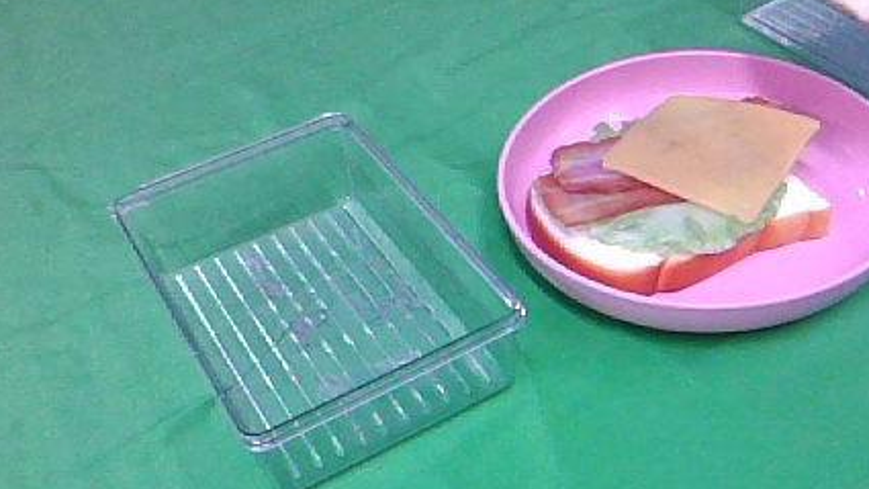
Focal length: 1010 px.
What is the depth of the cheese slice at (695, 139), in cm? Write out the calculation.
Actual size ≈ 8.5 cm
Edges: (640, 119), (788, 173)
Size in the image = √((788 - 640)² + (173 - 119)²) = 158 px
Depth = focal length · actual size / size in the image = 1010 · 8.5 / 158 = 54.3 cm
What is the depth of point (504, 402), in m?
0.465
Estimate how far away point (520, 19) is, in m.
0.685
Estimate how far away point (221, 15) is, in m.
0.719
